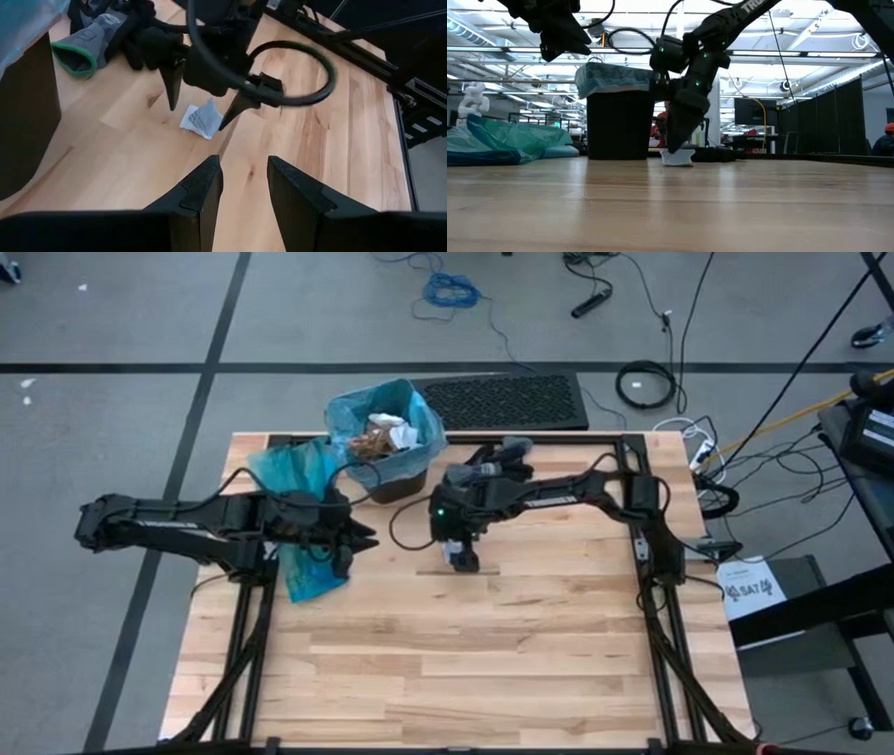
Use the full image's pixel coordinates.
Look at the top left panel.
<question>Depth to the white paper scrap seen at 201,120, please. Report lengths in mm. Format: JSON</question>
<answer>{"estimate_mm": 357}</answer>
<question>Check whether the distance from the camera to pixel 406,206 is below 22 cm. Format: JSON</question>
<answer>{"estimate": false}</answer>
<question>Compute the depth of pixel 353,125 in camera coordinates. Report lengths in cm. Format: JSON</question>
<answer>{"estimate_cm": 49.6}</answer>
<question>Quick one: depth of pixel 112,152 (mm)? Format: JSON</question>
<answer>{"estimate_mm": 292}</answer>
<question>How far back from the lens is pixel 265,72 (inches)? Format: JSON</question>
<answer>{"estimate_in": 19.2}</answer>
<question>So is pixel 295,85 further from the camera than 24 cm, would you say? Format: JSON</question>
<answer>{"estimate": true}</answer>
